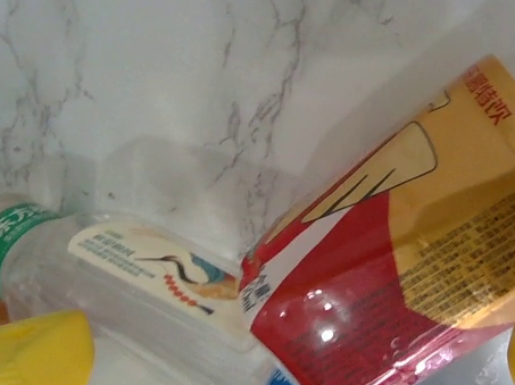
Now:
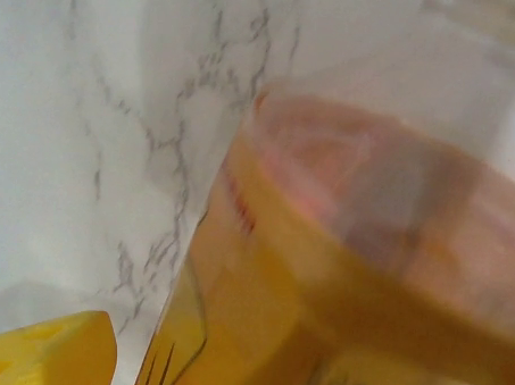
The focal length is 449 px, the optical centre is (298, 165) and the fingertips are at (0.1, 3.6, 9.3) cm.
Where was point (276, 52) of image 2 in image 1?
out of view
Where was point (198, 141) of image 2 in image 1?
[313, 22]
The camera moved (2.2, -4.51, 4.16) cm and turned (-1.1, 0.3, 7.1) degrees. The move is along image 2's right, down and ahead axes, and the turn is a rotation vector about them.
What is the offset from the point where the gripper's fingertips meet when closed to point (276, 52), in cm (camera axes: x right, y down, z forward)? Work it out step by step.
In image 1: out of view, so can't triangulate
Depth: about 9.4 cm
Right of the camera = (x - centre x) * depth / focal length = (276 - 298) * 9.4 / 449 = -0.5 cm
Down from the camera = (y - centre y) * depth / focal length = (52 - 165) * 9.4 / 449 = -2.4 cm
From the fingertips = (right, down, depth) - fingertips = (-0.5, -2.4, 9.4) - (0.1, 3.6, 9.3) = (-0.6, -6.0, 0.1) cm
Is that point where the fingertips would close? no
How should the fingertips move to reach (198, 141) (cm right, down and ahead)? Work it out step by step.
In image 1: (313, 22)
Lens distortion: small
Corrected for the turn = (313, 22) rotated by (1.1, -0.3, -7.1) degrees = (292, 12)
Shift in y = 12 - 141 = -129 px
Pixels from centre = 12 - 165 = -153 px
Depth = (focal length * move down - pixels from centre * move ahead) / shift = (449 * (-4.51) - (-153) * 4.16) / (-129) = (-2024.99 - (-636.48)) / (-129) = -1388.51 / (-129) = 10.8 cm
Right of the camera = (x - centre x) * depth / focal length = (198 - 298) * 10.8 / 449 = -2.4 cm
Down from the camera = (y - centre y) * depth / focal length = (141 - 165) * 10.8 / 449 = -0.6 cm
From the fingertips = (right, down, depth) - fingertips = (-2.4, -0.6, 10.8) - (0.1, 3.6, 9.3) = (-2.5, -4.2, 1.5) cm
Is that point where the fingertips would close? no
